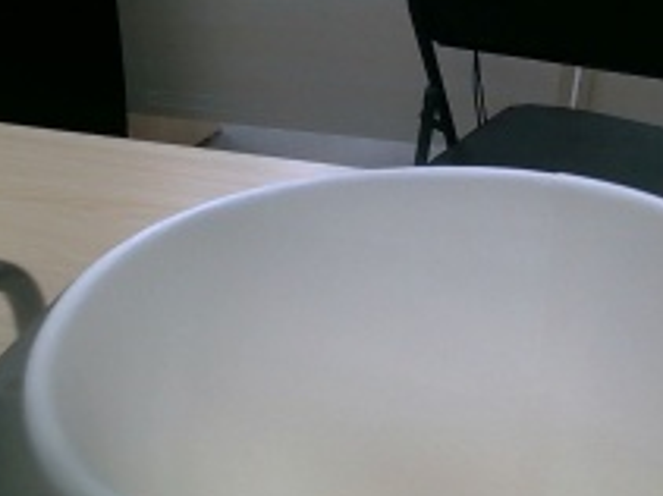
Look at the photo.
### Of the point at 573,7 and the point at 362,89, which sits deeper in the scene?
The point at 362,89.

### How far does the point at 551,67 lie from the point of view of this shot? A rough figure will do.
Estimated at 5 ft.

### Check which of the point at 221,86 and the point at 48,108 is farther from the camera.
It would be the point at 221,86.

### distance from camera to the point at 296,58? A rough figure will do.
The point at 296,58 sits about 5 ft away.

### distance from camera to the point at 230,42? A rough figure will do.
Roughly 5 ft from the viewpoint.

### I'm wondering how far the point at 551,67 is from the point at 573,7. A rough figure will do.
Around 2 ft.

